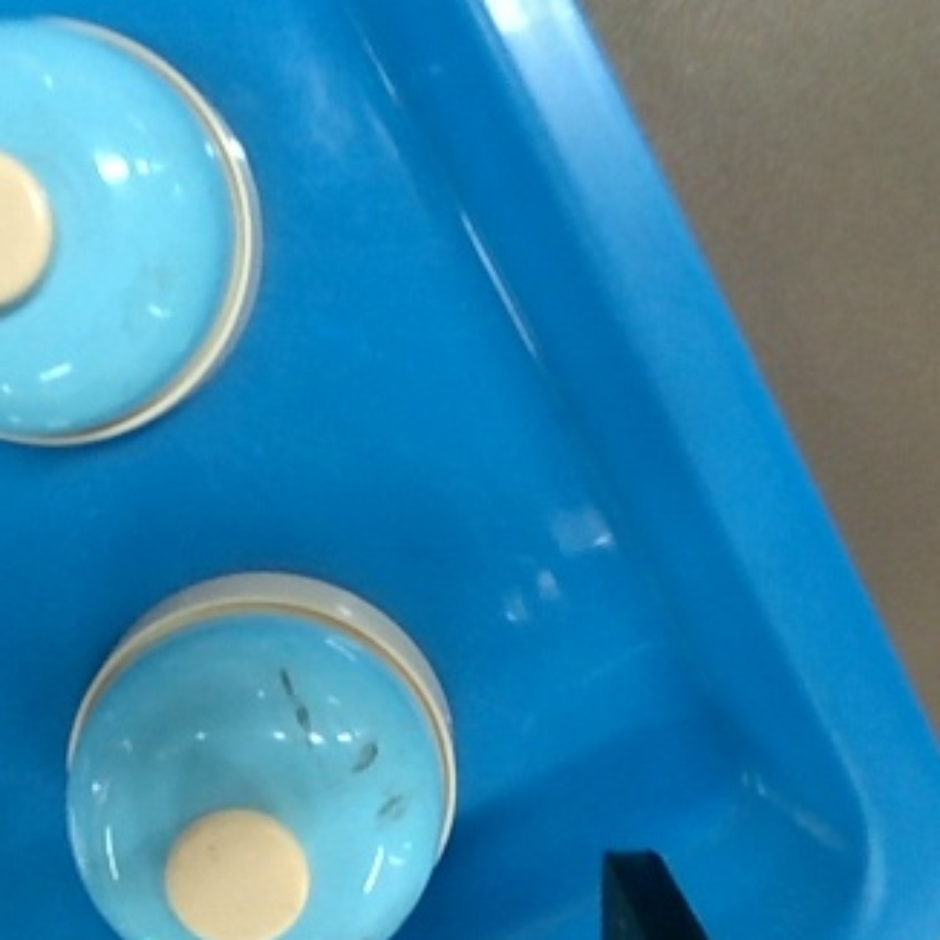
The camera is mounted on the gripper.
Give the pixel coordinates of a pale blue bell.
(260, 777)

